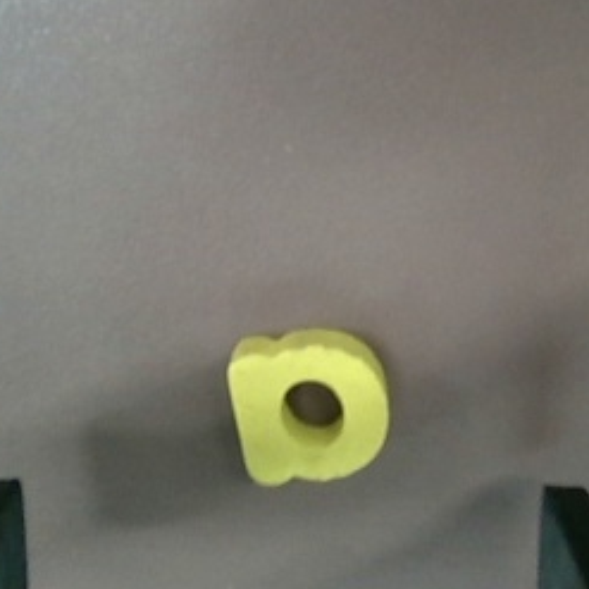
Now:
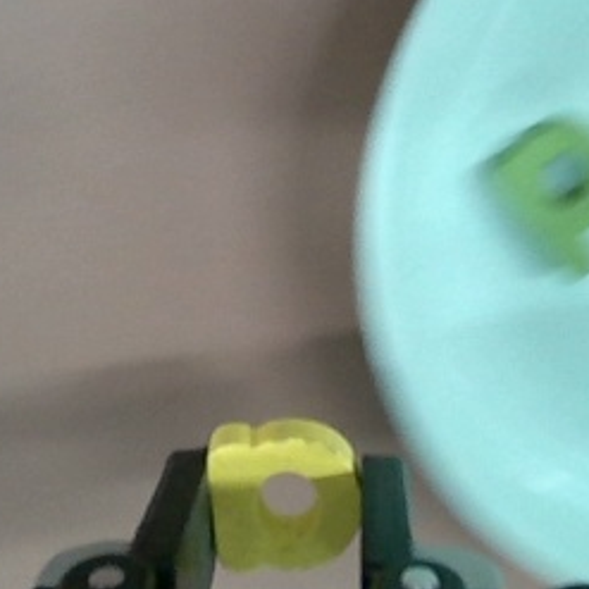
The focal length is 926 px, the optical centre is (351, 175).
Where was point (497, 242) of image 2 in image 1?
out of view
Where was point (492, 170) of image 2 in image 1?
out of view
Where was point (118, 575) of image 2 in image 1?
on the gripper
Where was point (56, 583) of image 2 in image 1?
on the gripper
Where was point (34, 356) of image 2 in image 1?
out of view
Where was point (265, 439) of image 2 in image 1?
moved
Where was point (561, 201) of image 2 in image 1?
out of view
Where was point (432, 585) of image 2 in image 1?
on the gripper
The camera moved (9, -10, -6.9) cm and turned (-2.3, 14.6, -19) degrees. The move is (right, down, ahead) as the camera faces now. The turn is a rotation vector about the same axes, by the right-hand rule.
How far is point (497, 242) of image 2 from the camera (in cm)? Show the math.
Match in image 1: out of view, so can't triangulate
Depth ≈ 20.0 cm
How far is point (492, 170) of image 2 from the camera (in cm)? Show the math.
Match in image 1: out of view, so can't triangulate
Depth ≈ 19.5 cm
